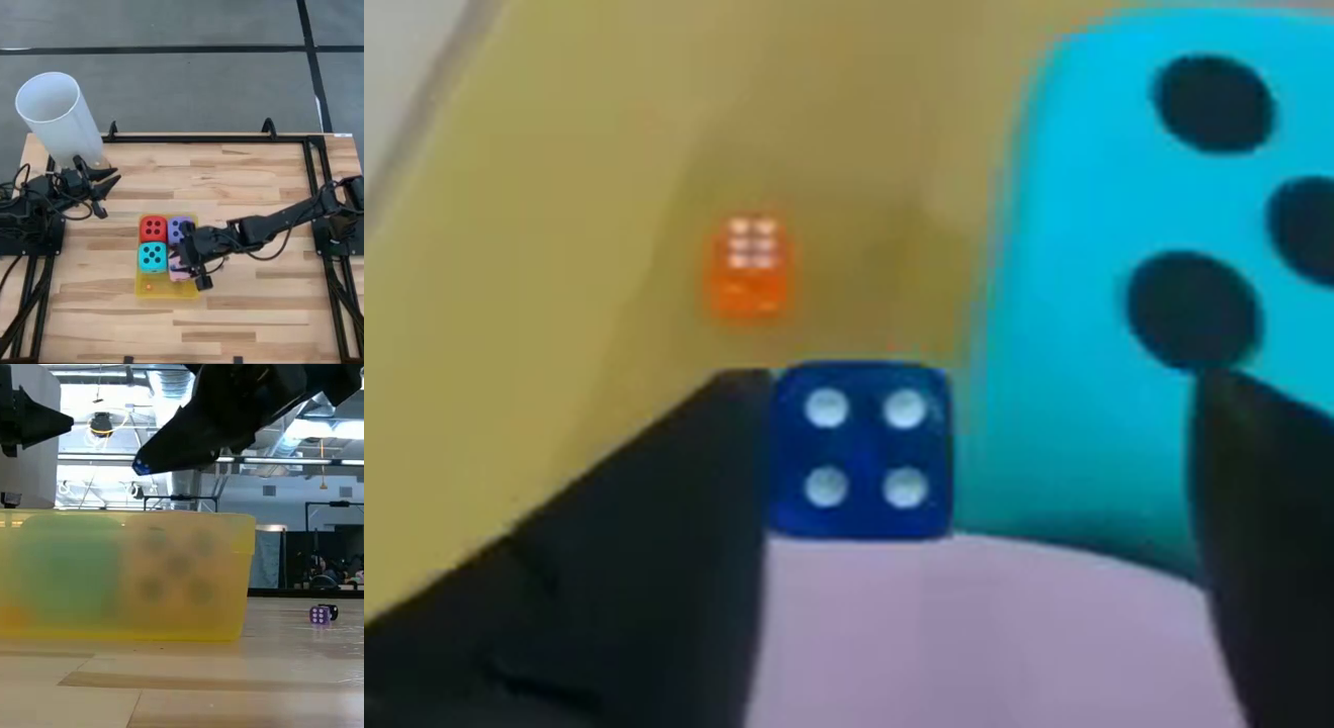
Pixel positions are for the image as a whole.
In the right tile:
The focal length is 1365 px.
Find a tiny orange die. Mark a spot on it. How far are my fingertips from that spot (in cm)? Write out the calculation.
Where the fingertips would meet: pixel (989, 421), depth: about 10.9 cm
Tiny orange die: pixel (750, 269), depth: about 24.0 cm
Ahead = object depth - fingertip depth = 24.0 - 10.9 = 13.1 cm
Right of the fingertips: about -2.9 cm
Down from the fingertips: about -0.4 cm
Distance = sqrt(ahead^2 + right^2 + down^2) = sqrt(13.1^2 + (-2.9)^2 + (-0.4)^2) = 13.4 cm
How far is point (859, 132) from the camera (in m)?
0.273
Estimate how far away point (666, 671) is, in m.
0.071
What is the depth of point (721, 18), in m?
0.235
